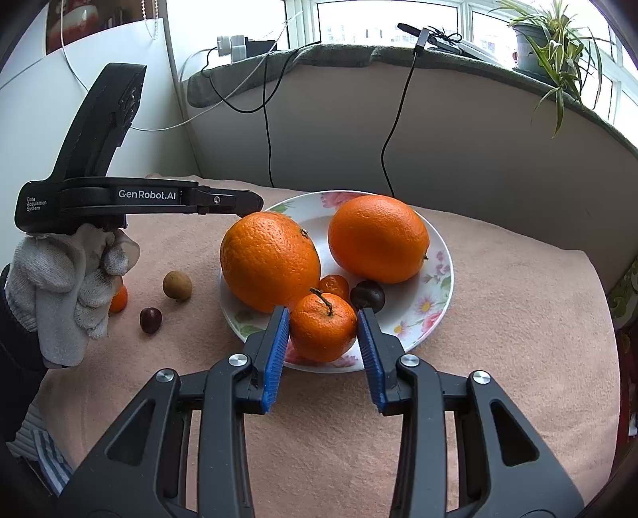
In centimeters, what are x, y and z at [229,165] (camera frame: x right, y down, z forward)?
(-21.4, -20.2, 52.4)

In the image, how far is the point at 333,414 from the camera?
0.127m

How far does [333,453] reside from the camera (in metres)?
0.107

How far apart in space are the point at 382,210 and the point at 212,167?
0.539 m

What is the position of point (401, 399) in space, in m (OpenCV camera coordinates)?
(0.025, 0.045, 0.062)

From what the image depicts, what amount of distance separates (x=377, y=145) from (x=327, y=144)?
86 millimetres

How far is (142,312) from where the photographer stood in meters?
0.170

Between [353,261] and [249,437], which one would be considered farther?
[353,261]

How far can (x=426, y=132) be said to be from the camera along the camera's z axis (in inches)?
12.53

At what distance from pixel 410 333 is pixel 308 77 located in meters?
0.391

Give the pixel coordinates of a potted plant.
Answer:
[550,40]

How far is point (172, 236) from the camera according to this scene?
0.269 m

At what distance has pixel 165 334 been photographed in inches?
6.82

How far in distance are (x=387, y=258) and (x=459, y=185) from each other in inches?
11.49

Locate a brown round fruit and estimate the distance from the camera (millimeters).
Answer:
[178, 284], 189 millimeters

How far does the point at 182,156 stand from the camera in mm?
526

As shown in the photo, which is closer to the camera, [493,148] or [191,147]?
[493,148]

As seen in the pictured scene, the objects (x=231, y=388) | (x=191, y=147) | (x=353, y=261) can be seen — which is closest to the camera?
(x=231, y=388)

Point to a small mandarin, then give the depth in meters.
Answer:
(322, 329), 0.110 meters

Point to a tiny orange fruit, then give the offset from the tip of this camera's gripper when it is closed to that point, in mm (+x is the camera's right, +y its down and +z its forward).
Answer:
(334, 286), offset (9, -13, 39)

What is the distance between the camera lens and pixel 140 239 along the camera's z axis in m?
0.277
